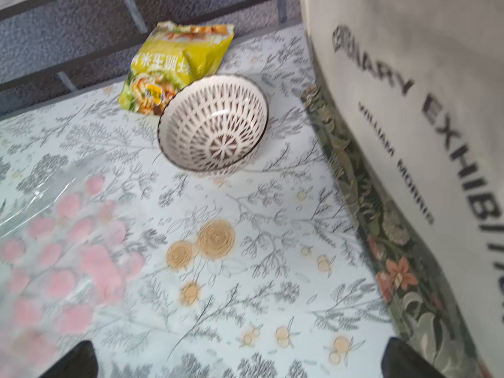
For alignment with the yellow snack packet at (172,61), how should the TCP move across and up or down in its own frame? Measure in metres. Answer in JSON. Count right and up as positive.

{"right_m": -0.081, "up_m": 0.063}

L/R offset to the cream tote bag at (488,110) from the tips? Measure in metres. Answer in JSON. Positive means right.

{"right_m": 0.081}

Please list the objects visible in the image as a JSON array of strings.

["patterned bowl", "yellow snack packet", "cream bag with printed text", "transparent plastic with pink spots", "floral-patterned surface"]

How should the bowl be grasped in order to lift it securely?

Gently, by its rim.

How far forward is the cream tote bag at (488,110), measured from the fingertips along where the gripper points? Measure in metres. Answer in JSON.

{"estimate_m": 0.032}

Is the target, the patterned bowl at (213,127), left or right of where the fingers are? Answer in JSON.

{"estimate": "left"}

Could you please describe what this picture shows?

A patterned bowl and a yellow snack packet rest on a floral-patterned surface, with a cream bag bearing printed text on the right and transparent plastic with pink spots on the left.

